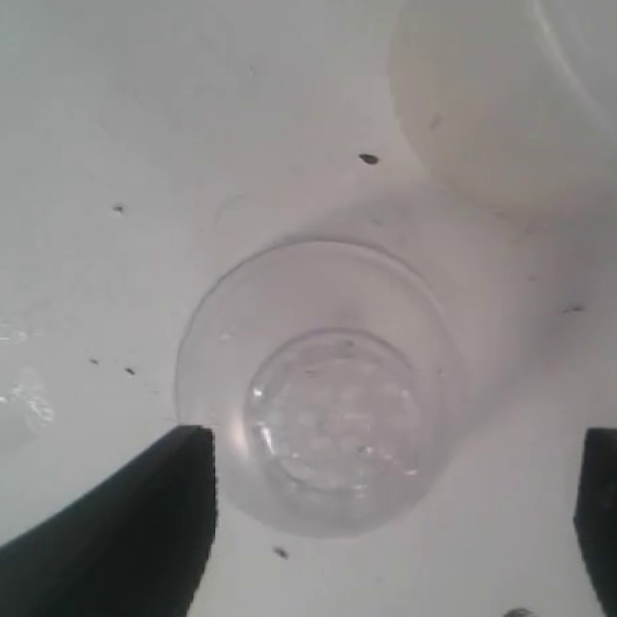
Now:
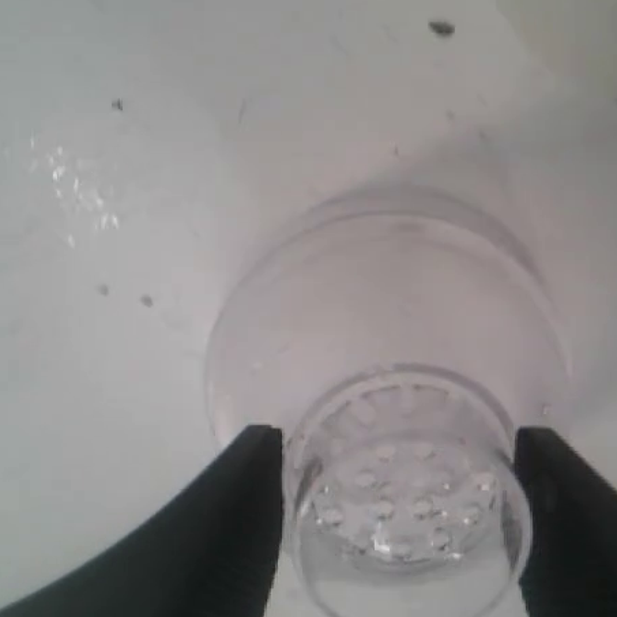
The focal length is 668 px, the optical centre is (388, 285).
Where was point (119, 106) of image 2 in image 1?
[113, 217]
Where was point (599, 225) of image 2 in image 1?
[484, 314]
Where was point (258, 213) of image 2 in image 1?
[220, 301]
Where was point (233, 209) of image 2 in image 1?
[200, 298]
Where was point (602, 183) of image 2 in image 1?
[484, 282]
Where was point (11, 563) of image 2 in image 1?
out of view
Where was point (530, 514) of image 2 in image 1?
on the gripper
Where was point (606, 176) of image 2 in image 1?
[487, 277]
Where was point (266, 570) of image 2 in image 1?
on the gripper
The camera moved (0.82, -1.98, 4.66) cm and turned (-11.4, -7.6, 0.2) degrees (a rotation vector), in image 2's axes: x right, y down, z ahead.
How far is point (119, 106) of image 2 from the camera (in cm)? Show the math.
Same point in image 1: (113, 217)
Lens distortion: small
With the camera's turn undone = (113, 217) rotated by (11.4, 7.6, -0.2) degrees = (203, 85)
Disparity in x = 203 - 119 = 84 px
Pixels from centre = 203 - 388 = -185 px
Depth = (focal length · move right - pixels from centre · move ahead) / disparity = (668 · 0.82 - (-185) · 4.66) / 84 = (547.76 - (-862.1)) / 84 = 1409.86 / 84 = 16.8 cm
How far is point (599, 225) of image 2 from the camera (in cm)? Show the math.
Same point in image 1: (484, 314)
Lens distortion: small
With the camera's turn undone = (484, 314) rotated by (11.4, 7.6, -0.2) degrees = (579, 178)
Disparity in y = 178 - 225 = -47 px
Pixels from centre = 178 - 285 = -107 px
Depth = (focal length · move down - pixels from centre · move ahead) / disparity = (668 · (-1.98) - (-107) · 4.66) / (-47) = (-1322.64 - (-498.62)) / (-47) = -824.02 / (-47) = 17.5 cm
